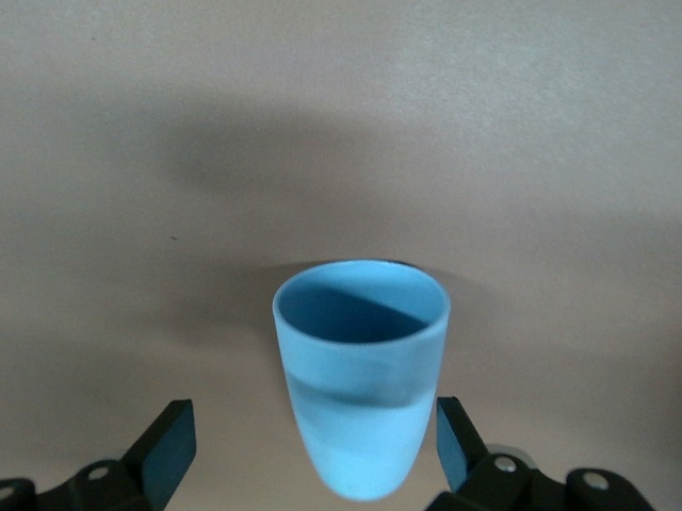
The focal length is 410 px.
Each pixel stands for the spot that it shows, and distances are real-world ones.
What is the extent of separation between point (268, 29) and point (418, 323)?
159 millimetres

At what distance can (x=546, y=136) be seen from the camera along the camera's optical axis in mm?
186

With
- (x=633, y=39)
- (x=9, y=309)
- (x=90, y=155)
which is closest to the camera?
(x=633, y=39)

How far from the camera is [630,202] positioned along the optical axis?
19.3 cm

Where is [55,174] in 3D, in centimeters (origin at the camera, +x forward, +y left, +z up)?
(21.1, 14.9, 4.3)

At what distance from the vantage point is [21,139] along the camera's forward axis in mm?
206

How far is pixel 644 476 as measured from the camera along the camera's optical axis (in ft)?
0.807

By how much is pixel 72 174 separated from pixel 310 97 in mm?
130

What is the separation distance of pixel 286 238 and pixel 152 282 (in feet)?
0.266

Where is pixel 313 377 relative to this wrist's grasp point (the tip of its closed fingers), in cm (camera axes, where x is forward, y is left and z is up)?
(1.6, 0.2, 0.7)

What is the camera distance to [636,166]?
0.615ft

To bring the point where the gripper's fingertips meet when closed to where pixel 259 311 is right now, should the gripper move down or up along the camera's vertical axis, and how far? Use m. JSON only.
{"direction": "up", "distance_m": 0.030}

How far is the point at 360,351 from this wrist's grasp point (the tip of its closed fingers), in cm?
2.8

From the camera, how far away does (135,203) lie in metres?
0.213

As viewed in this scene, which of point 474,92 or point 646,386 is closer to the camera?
point 474,92

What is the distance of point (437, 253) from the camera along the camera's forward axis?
8.24 inches

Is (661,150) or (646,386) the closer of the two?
(661,150)

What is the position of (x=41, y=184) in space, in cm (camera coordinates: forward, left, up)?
(21.3, 15.8, 3.8)

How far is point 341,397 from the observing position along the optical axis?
0.179 metres

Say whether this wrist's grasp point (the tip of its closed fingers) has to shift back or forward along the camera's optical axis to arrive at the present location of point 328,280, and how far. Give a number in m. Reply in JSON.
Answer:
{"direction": "forward", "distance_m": 0.053}

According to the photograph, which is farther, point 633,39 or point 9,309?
point 9,309

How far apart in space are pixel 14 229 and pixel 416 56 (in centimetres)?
22.8

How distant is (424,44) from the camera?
17.8cm

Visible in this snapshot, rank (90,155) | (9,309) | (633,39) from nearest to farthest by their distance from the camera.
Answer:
(633,39), (90,155), (9,309)

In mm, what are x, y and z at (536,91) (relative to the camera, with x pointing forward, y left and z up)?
(180, -85, 73)

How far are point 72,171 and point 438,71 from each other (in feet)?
0.613

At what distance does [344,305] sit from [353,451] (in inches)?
2.85
